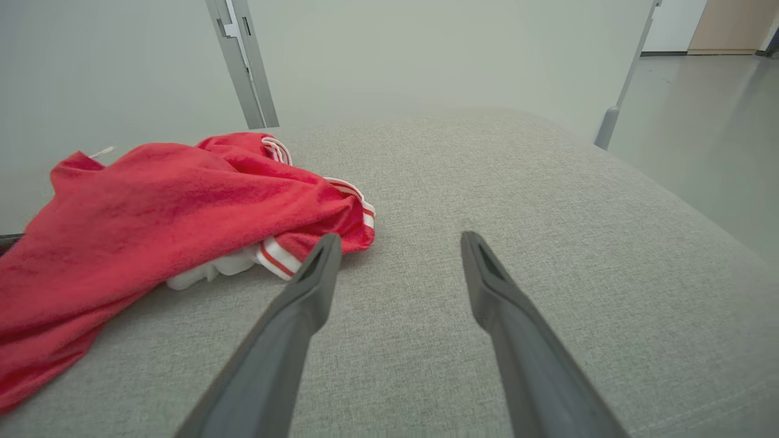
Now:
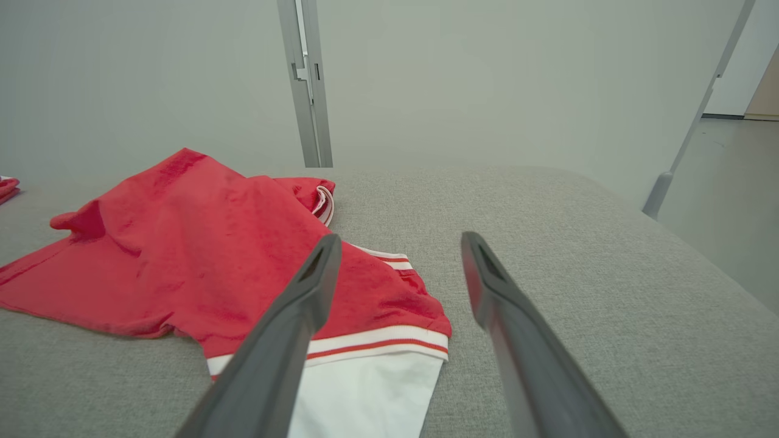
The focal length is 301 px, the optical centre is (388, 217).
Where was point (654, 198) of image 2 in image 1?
[604, 131]
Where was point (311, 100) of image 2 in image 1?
[247, 63]
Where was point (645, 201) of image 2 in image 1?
[596, 135]
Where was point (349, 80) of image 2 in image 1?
[283, 33]
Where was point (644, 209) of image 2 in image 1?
[596, 142]
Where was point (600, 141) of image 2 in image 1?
[548, 79]
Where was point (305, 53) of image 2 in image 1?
[231, 8]
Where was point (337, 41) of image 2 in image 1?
out of view
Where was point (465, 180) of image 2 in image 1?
[412, 124]
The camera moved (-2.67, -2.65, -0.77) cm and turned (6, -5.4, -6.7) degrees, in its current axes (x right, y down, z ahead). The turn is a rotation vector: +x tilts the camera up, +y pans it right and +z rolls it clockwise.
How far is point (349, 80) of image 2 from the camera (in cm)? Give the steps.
Same point in image 1: (283, 33)
Lens distortion: small
With the camera's turn undone = (283, 33) rotated by (-6, 5.4, 6.7) degrees = (337, 69)
Shift in x = 337 - 349 = -12 px
Pixels from centre = 337 - 388 = -51 px
Depth = (focal length * move right - pixels from centre * move ahead) / shift = (301 * (-2.67) - (-51) * (-0.77)) / (-12) = (-803.67 - 39.27) / (-12) = -842.94 / (-12) = 70.2 cm
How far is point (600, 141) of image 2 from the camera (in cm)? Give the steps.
Same point in image 1: (548, 79)
Lens distortion: small
With the camera's turn undone = (548, 79) rotated by (-6, 5.4, 6.7) degrees = (593, 130)
Shift in y = 130 - 141 = -11 px
Pixels from centre = 130 - 217 = -87 px
Depth = (focal length * move down - pixels from centre * move ahead) / shift = (301 * (-2.65) - (-87) * (-0.77)) / (-11) = (-797.65 - 66.99) / (-11) = -864.64 / (-11) = 78.6 cm
